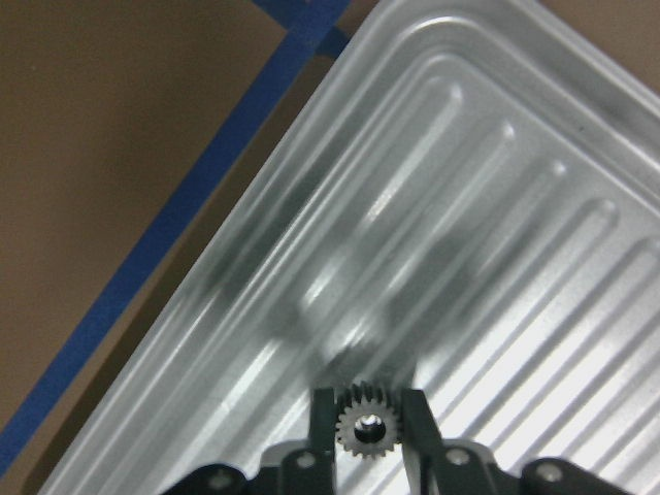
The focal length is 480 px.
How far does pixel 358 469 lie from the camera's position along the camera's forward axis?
16.2 cm

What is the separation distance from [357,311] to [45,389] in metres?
0.115

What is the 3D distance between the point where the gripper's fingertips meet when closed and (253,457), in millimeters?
42

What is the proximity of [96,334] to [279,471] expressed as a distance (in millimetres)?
90

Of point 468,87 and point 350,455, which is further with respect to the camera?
point 350,455

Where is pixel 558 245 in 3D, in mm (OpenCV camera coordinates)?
(69, 0, 146)

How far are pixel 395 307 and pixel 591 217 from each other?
6.5 centimetres

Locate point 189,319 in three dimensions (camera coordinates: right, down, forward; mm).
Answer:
(-47, 24, 158)

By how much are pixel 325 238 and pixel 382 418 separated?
2.28 inches

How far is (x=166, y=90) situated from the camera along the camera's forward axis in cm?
15.0

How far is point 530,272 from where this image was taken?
148 millimetres

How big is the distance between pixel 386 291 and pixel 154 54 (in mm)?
103

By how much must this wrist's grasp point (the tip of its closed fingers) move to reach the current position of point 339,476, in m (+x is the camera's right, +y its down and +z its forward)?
(-0.009, 0.020, 0.003)

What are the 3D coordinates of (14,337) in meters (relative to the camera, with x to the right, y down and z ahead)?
(-0.111, 0.032, 0.167)

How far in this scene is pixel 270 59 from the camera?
0.146 meters

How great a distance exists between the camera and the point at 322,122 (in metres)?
0.145

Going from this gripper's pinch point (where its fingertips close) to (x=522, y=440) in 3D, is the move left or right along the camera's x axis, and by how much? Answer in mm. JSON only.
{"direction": "right", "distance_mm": 50}

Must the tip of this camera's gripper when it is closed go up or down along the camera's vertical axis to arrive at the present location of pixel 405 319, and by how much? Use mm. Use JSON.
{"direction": "up", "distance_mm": 35}

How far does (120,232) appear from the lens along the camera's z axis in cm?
15.8

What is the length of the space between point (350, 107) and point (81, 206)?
0.306 feet

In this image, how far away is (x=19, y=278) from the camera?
164mm

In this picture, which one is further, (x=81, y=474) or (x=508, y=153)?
(x=81, y=474)

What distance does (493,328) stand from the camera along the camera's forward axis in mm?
152

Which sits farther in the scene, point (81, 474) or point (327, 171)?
point (81, 474)

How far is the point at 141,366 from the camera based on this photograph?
0.162 metres
